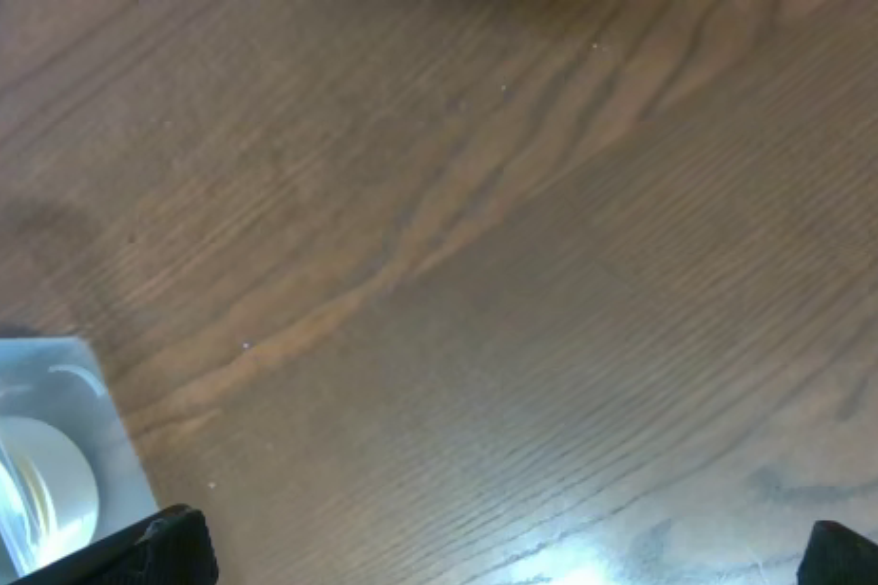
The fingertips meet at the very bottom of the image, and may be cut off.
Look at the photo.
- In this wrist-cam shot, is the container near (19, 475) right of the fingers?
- no
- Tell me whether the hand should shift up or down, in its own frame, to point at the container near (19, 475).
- down
